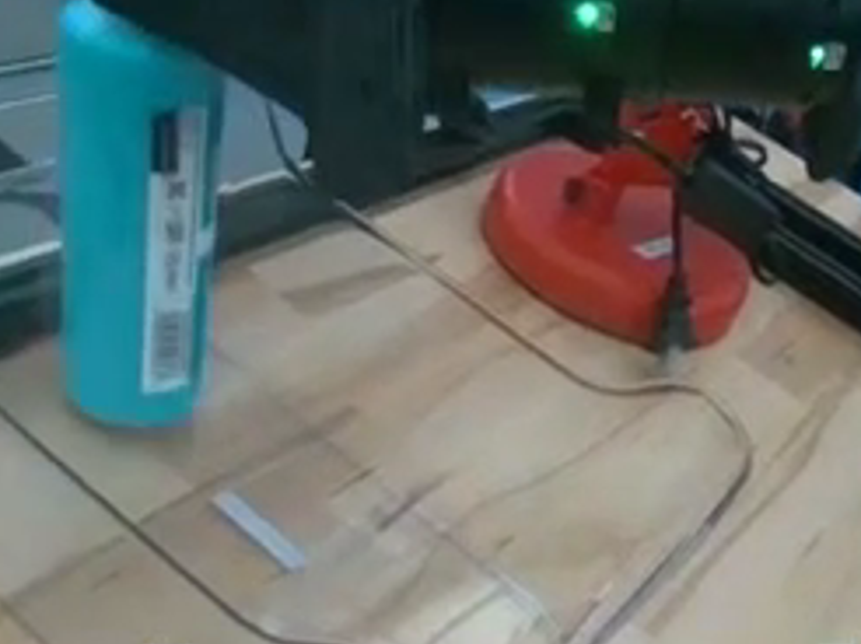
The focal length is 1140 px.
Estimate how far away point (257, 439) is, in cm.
43.5
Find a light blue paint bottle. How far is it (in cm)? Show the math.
Location: (138, 180)
Opposite edges: (61, 211), (215, 211)
Span in the image = 215 − 61 = 154 px
True span ≈ 4.7 cm
Distance from the camera = focal length × true span ÷ span in the image = 1140 × 4.7 ÷ 154 = 34.8 cm
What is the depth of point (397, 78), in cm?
24.9
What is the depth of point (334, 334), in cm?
49.8
